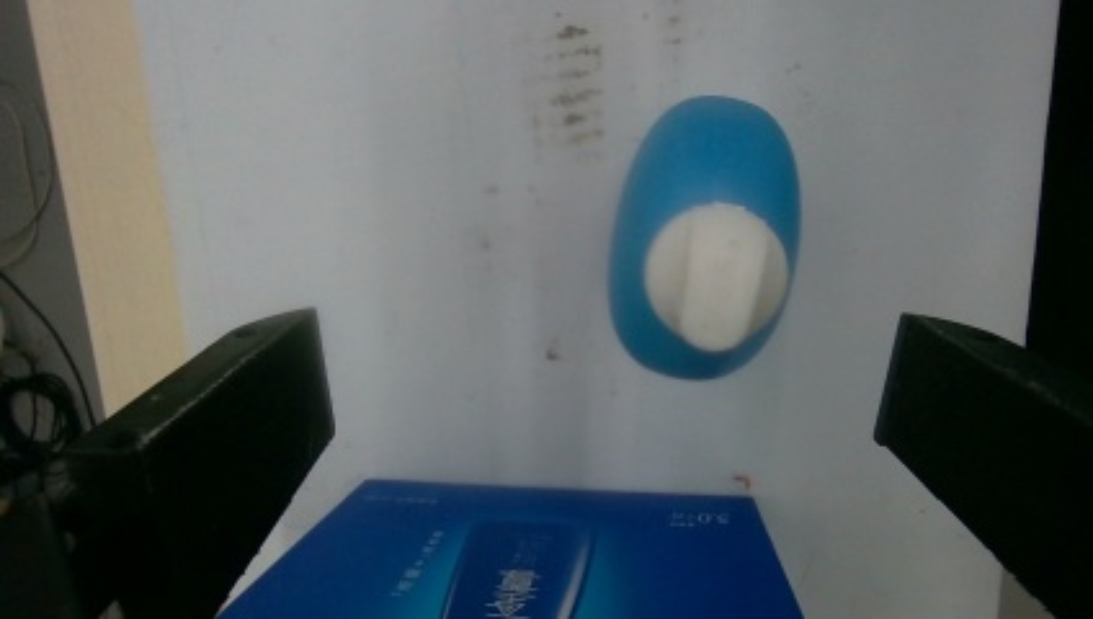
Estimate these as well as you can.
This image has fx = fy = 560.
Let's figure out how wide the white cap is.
~3.2 cm
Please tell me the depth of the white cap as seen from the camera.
~12.5 cm
